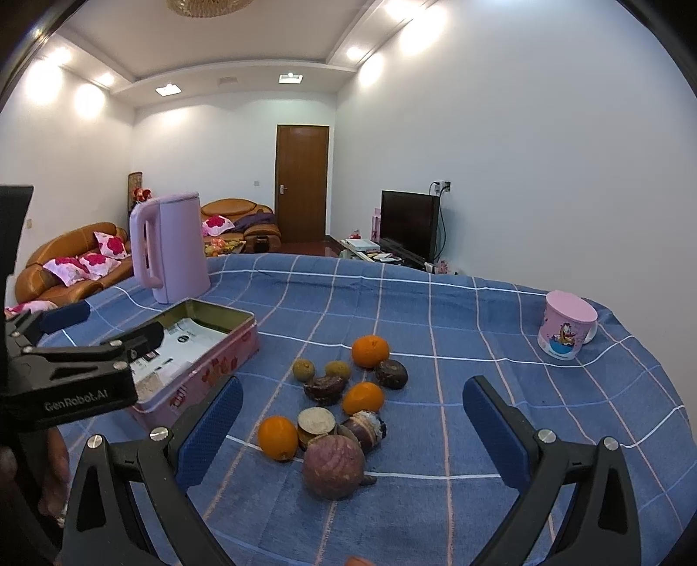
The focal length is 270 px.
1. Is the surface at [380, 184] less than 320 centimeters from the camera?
yes
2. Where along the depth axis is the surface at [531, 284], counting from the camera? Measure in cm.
108.4 centimeters from the camera.
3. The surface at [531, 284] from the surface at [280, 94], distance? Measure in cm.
Looks like 452.5 centimeters.
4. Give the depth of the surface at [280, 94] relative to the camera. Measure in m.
Roughly 3.360 meters from the viewpoint.
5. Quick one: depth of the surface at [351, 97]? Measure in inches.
About 119.4 inches from the camera.
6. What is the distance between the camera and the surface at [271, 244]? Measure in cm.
I'd estimate 327.3 centimeters.
